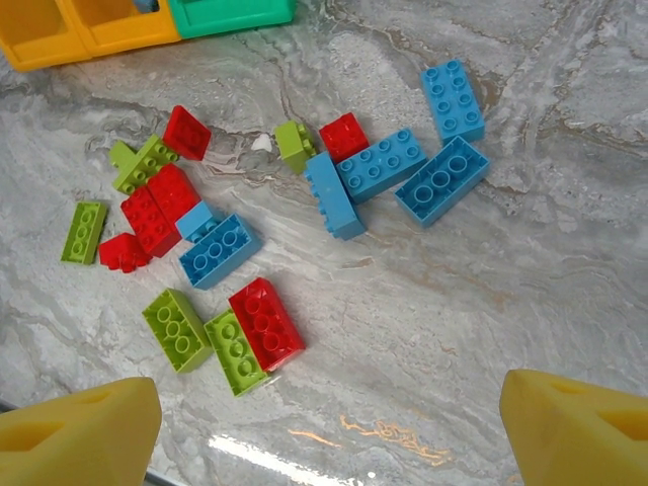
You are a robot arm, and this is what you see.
Based on the photo, the length of the lime green brick at (174, 323) is estimated at 7 centimetres.
A gripper closing on the small red lego at (342, 136) needs an opening of about 3 centimetres.
Looking through the camera, the lime green lego at (86, 227) is about 39 centimetres away.
The lime green brick at (174, 323) has a width of 4 centimetres.
The distance from the camera to the small red lego at (342, 136) is 32 centimetres.
Judging from the image, the lime green lego at (86, 227) is about 6 centimetres long.
